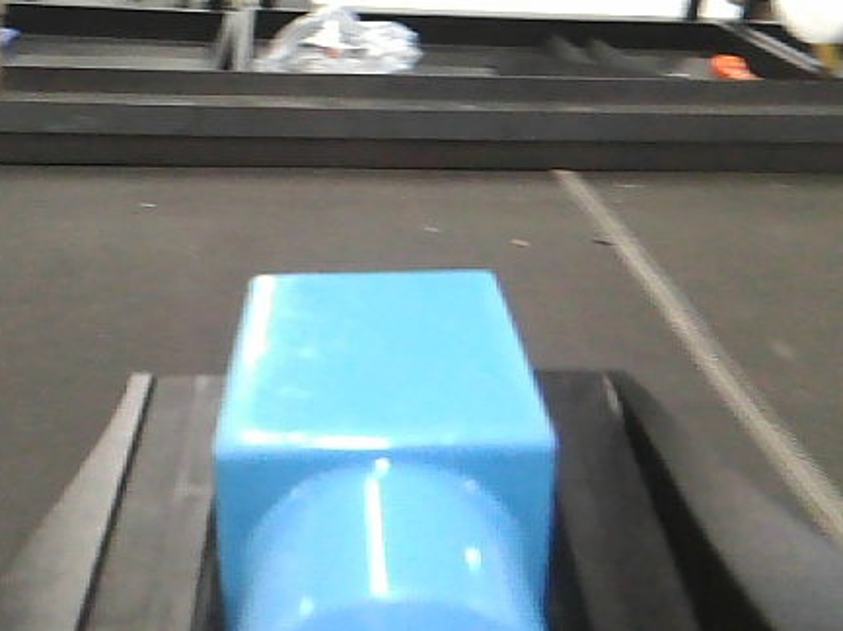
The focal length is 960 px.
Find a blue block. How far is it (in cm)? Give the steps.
Location: (386, 446)
Opposite edges: (217, 478), (554, 475)
Size in pixels = √((554 − 217)² + (478 − 475)²) = 337 px
Actual size ≈ 3.0 cm
Depth = focal length × actual size / size in pixels = 960 × 3.0 / 337 = 8.5 cm
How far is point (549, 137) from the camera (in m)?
1.171
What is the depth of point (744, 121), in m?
1.190
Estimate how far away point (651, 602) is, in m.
0.084
